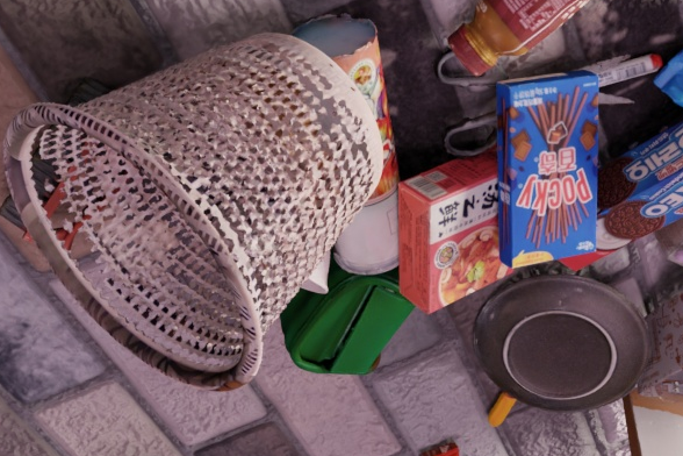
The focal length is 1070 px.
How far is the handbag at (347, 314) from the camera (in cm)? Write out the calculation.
Opposite edges: (396, 269), (325, 373)
Real size across the line of sight ~ 11.7 cm
Size in the image = sqrt((396 - 325)**2 + (373 - 269)**2) = 126 px
Depth = focal length * real size / size in the image = 1070 * 11.7 / 126 = 99.4 cm
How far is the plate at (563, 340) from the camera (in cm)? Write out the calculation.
Opposite edges: (475, 347), (652, 347)
Real size across the line of sight ~ 17.7 cm
Size in the image = 652 - 475 = 177 px
Depth = focal length * real size / size in the image = 1070 * 17.7 / 177 = 107.0 cm
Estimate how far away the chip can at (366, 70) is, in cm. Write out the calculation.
Opposite edges: (332, 15), (379, 274)
Real size across the line of sight ~ 21.4 cm
Size in the image = sqrt((379 - 332)**2 + (274 - 15)**2) = 263 px
Depth = focal length * real size / size in the image = 1070 * 21.4 / 263 = 87.1 cm
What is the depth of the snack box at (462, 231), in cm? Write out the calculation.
Opposite edges: (453, 158), (452, 303)
Real size across the line of sight ~ 12.5 cm
Size in the image = sqrt((453 - 452)**2 + (303 - 158)**2) = 145 px
Depth = focal length * real size / size in the image = 1070 * 12.5 / 145 = 92.2 cm
